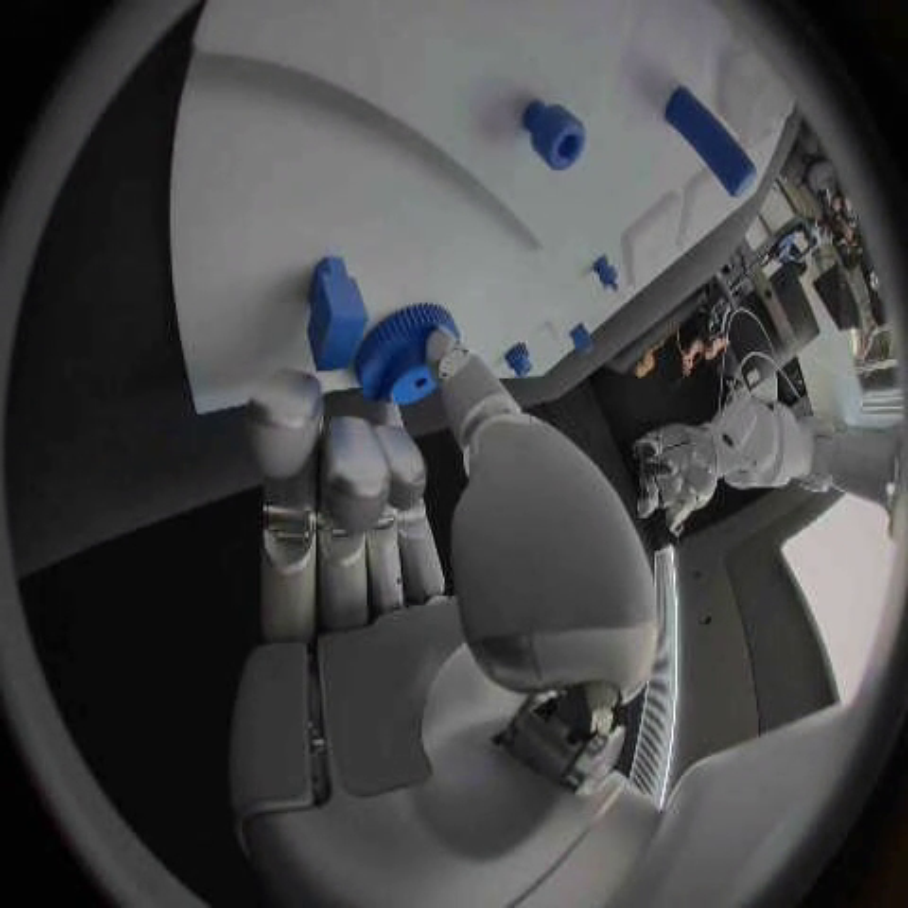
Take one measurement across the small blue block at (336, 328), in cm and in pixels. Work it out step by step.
Physical span ~ 3.1 cm
Endpoints: (335, 370), (340, 259)
Apparent span = sqrt((340 - 335)**2 + (370 - 259)**2) = 111 px
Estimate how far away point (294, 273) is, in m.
0.07
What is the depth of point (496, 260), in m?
0.11
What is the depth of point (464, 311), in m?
0.14
